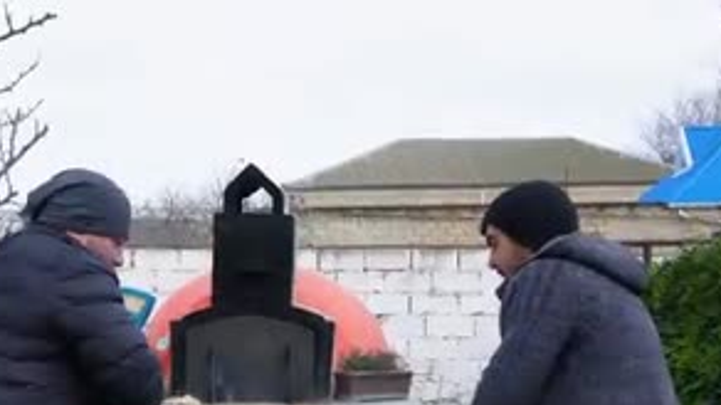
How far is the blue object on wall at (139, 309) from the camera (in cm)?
927.3
